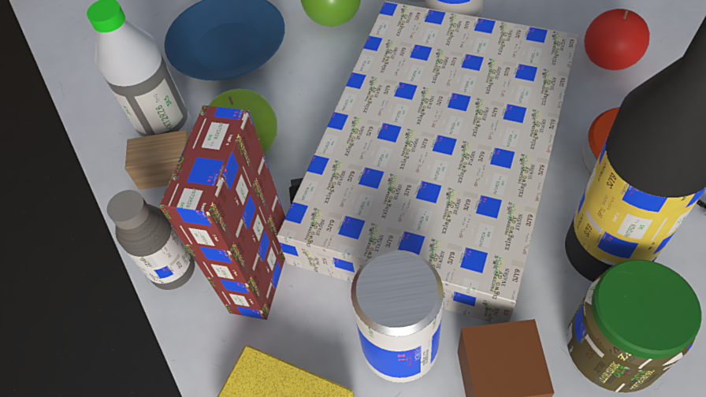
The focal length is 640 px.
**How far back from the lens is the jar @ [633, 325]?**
44.9 cm

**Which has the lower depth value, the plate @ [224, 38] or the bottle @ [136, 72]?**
the bottle

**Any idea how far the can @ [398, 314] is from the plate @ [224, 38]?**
46.8 cm

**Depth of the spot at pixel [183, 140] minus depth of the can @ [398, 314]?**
20.2 cm

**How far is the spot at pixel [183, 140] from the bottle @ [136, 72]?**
8.1 cm

